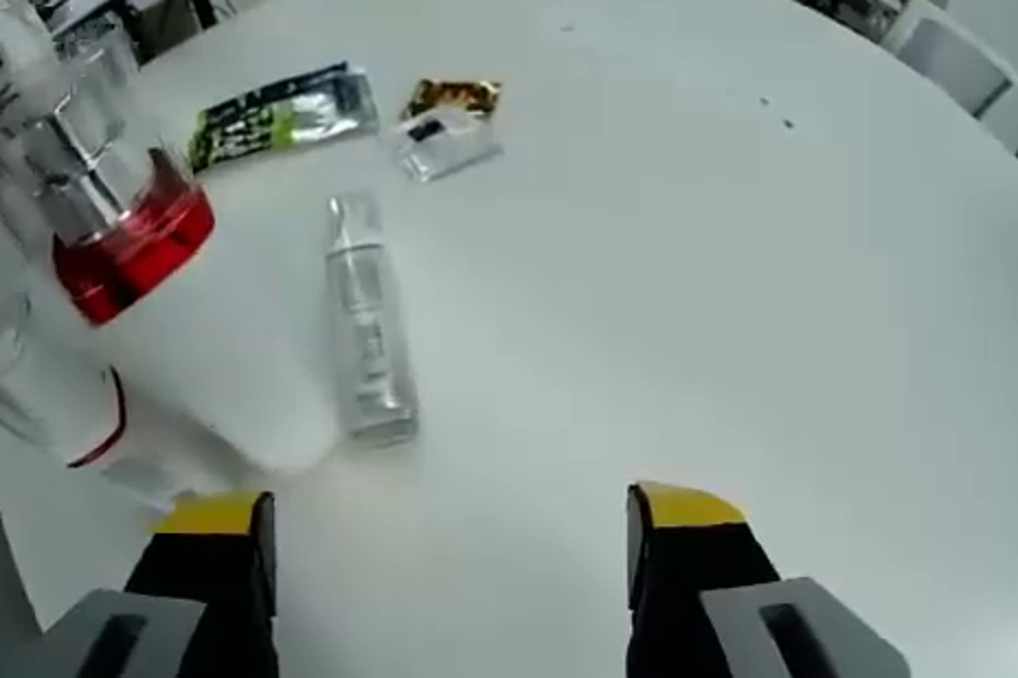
### check: width of the shorter bottle < 1 centimeter? Return a boolean.
False

### depth of the shorter bottle
Looks like 17.6 centimeters.

